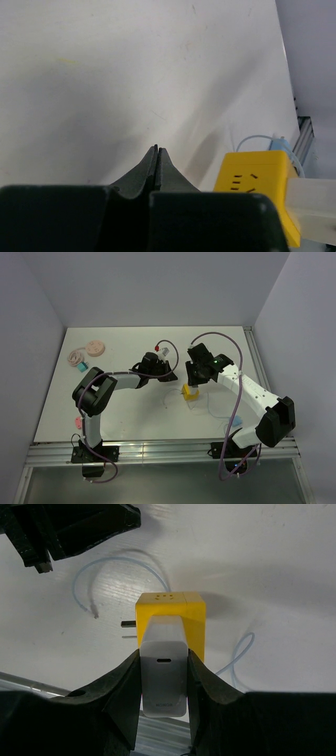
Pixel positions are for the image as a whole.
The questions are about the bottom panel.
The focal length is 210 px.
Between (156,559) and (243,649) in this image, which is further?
(243,649)

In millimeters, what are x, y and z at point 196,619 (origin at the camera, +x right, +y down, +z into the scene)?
(23, -8, 172)

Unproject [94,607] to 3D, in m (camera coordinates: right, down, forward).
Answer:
(-0.103, -0.032, 0.301)

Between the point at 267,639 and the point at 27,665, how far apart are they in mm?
383

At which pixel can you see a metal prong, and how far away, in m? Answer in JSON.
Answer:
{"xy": [127, 624], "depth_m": 0.296}

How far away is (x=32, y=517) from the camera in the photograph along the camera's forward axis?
0.155 metres

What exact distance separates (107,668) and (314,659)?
0.996 ft

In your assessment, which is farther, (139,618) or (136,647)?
(136,647)

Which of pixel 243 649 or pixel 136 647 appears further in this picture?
pixel 136 647

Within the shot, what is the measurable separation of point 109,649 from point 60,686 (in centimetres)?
12.7

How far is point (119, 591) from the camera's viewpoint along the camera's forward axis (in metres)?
0.286

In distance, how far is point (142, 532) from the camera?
0.829ft

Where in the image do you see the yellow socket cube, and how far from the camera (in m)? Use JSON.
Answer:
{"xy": [193, 615], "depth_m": 0.171}

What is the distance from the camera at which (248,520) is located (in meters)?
0.232

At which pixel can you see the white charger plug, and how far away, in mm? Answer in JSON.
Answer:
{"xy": [164, 672], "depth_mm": 126}

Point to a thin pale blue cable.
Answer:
(118, 558)

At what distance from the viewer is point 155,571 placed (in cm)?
26.9

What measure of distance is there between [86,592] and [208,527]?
18.1cm

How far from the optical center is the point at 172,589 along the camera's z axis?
0.275 metres

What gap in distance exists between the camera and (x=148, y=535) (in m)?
0.253

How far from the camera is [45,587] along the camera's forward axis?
0.982 ft
